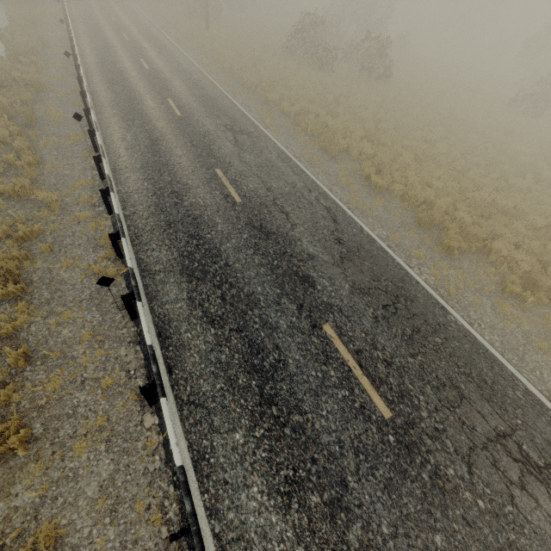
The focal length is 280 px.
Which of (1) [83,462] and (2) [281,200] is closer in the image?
(1) [83,462]

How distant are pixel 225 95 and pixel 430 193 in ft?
41.8

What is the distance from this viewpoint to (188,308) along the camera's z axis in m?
6.40

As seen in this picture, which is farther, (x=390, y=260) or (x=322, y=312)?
(x=390, y=260)

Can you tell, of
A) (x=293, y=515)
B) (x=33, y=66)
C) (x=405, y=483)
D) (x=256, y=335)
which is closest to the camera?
(x=293, y=515)

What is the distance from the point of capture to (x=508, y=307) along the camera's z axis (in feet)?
26.4

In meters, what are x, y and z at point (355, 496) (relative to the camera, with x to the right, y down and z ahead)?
(1.29, 3.57, 4.45)

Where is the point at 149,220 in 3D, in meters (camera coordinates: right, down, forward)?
(-3.76, -1.63, 8.21)

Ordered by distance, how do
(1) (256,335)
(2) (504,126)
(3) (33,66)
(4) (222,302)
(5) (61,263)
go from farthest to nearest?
(2) (504,126) > (3) (33,66) > (5) (61,263) > (4) (222,302) > (1) (256,335)

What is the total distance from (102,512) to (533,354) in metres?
9.84

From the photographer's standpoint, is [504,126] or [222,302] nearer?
[222,302]

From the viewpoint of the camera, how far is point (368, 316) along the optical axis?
22.5ft

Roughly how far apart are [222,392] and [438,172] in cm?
1393

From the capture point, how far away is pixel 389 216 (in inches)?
411

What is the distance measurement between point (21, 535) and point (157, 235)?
6.23 metres

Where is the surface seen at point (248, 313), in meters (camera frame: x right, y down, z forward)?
(-0.64, 0.90, 6.46)

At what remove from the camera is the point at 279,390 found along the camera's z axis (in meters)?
5.41

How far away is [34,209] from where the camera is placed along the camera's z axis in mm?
8180

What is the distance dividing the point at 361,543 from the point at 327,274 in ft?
17.6

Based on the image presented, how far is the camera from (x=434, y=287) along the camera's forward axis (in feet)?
26.8

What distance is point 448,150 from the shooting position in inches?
616

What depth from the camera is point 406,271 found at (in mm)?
8297
